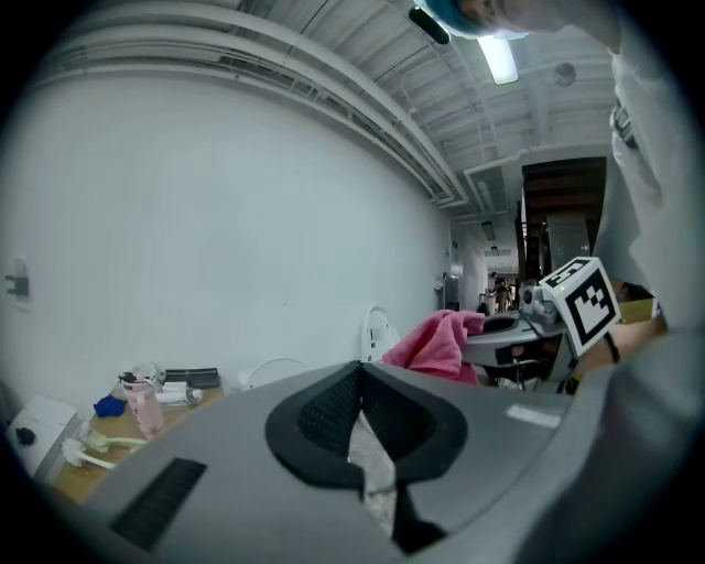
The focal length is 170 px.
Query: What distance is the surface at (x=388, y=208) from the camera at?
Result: 165.3cm
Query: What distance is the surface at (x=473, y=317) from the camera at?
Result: 16.1cm
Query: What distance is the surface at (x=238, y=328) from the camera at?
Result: 79.4cm
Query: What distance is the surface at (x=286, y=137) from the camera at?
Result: 94.3cm
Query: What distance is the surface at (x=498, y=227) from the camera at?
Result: 319.5cm
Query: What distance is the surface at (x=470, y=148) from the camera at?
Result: 145.2cm
